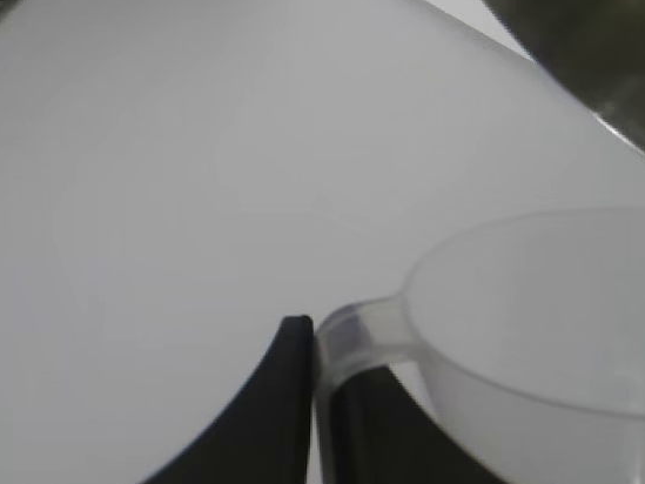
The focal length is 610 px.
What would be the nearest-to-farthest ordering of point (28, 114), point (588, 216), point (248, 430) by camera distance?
point (248, 430), point (588, 216), point (28, 114)

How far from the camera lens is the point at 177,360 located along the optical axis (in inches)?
16.90

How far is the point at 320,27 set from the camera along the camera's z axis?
526 millimetres

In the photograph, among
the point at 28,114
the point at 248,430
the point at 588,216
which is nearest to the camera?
the point at 248,430

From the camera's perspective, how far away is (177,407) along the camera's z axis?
16.46 inches

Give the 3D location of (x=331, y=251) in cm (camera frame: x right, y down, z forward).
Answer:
(0.7, 0.7, 44.1)

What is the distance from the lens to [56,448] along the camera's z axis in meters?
0.423

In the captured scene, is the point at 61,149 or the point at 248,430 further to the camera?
the point at 61,149

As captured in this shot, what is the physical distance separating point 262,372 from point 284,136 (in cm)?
40.6

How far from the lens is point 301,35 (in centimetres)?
52.7

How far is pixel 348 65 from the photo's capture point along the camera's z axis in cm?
50.4

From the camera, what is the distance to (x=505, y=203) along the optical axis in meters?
0.426

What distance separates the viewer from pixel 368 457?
75mm

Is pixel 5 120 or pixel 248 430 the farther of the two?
pixel 5 120

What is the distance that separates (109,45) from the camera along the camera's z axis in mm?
572

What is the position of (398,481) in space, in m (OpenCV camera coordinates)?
(0.009, 0.027, 0.069)

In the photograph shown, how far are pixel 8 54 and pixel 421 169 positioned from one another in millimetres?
431

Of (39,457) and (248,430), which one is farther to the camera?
(39,457)

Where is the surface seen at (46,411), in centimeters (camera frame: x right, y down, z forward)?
(-19.4, 11.9, 43.4)

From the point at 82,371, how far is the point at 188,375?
0.080m

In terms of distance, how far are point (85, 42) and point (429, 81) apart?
1.097 feet

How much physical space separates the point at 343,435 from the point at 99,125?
1.662ft

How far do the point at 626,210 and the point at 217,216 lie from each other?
0.948ft
